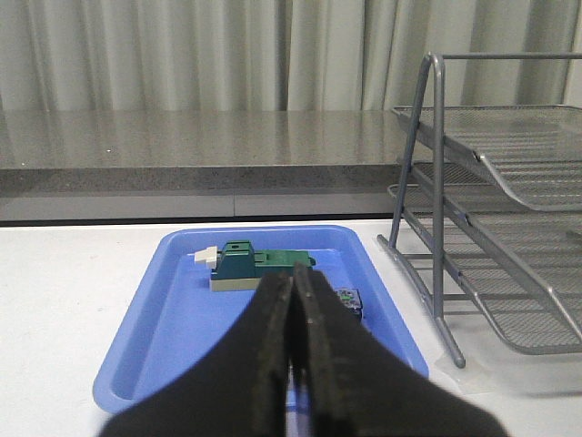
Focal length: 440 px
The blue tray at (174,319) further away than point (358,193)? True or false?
false
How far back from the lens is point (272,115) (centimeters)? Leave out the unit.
122.7
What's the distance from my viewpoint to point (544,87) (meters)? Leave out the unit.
1.360
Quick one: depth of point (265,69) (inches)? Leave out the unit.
50.7
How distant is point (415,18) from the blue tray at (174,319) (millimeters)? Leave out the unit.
1137
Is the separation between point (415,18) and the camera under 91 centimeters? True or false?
false
